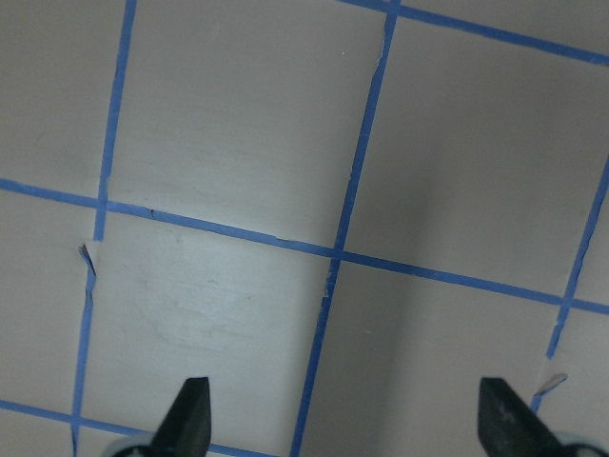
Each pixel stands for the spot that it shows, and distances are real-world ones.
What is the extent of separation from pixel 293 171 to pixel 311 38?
129mm

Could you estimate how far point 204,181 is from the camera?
44.9 centimetres

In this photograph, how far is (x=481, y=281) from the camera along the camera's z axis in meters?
0.455

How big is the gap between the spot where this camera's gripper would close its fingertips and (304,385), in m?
0.336

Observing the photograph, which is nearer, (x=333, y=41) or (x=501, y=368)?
(x=333, y=41)

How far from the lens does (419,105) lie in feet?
1.420

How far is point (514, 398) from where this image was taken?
0.420 feet

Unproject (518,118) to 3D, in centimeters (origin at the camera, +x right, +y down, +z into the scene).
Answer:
(20.6, -10.7, 43.3)

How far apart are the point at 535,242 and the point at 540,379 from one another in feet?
0.492

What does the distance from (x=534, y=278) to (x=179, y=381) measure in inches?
15.47

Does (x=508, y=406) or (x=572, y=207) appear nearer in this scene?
(x=508, y=406)

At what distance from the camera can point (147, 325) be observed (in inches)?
18.60

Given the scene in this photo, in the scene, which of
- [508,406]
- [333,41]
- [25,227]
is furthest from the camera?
[25,227]

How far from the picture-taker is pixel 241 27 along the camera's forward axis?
1.399 ft

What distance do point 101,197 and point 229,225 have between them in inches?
5.33

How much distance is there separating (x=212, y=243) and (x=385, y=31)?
0.889 ft

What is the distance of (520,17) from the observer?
42.0cm

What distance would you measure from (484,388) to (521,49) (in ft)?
1.280

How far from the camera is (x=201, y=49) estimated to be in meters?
0.430

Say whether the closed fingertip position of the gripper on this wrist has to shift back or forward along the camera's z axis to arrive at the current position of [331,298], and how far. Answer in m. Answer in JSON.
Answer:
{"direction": "forward", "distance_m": 0.302}

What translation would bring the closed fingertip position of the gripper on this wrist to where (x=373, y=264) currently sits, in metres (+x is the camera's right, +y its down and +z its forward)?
(0.055, -0.021, 0.296)

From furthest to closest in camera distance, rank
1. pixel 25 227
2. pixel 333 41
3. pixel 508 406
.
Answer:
pixel 25 227 → pixel 333 41 → pixel 508 406

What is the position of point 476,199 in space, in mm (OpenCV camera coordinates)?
(169, -29, 445)

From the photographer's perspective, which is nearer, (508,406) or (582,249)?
(508,406)

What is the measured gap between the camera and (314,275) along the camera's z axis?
460 mm

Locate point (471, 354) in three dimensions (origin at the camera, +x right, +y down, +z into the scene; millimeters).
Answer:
(173, 135, 468)

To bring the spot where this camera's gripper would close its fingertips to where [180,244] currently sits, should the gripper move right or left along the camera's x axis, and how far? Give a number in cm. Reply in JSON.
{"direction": "left", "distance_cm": 14.6}
